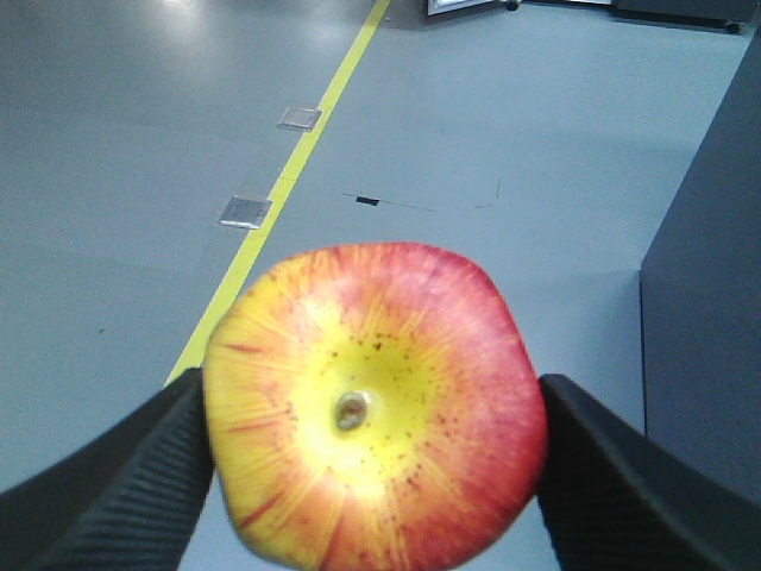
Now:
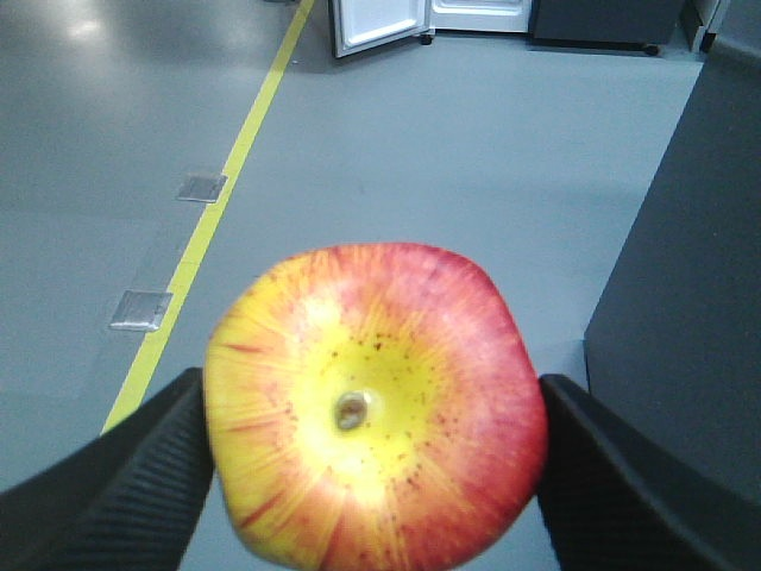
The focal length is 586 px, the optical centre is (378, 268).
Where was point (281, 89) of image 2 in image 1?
[373, 41]
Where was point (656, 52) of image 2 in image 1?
[737, 30]
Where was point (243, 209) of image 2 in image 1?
[334, 140]
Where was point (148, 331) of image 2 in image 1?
[250, 229]
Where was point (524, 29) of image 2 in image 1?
[608, 1]
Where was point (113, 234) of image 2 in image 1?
[221, 151]
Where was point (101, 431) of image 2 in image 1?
[207, 306]
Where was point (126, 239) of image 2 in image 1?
[233, 156]
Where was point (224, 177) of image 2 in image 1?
[319, 112]
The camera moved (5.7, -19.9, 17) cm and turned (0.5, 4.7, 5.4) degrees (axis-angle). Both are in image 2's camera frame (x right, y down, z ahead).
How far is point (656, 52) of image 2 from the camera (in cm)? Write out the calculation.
Same point in image 1: (737, 30)
Lens distortion: small
Without the rotation = (737, 30) rotated by (-0.5, -4.7, -5.4) degrees = (651, 17)
Parallax in y = 17 − 52 = -35 px
Pixels from centre = 17 − 268 = -251 px
Depth = (focal length × move down − pixels from centre × move ahead) ÷ parallax = (586 × (-19.9) − (-251) × 17) ÷ (-35) = (-11661.4 − (-4267)) ÷ (-35) = -7394.4 ÷ (-35) = 211.3 cm
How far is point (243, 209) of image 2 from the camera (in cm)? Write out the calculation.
Same point in image 1: (334, 140)
Lens distortion: small
Without the rotation = (334, 140) rotated by (-0.5, -4.7, -5.4) degrees = (274, 151)
Parallax in y = 151 − 209 = -58 px
Pixels from centre = 151 − 268 = -117 px
Depth = (focal length × move down − pixels from centre × move ahead) ÷ parallax = (586 × (-19.9) − (-117) × 17) ÷ (-58) = (-11661.4 − (-1989)) ÷ (-58) = -9672.4 ÷ (-58) = 166.8 cm
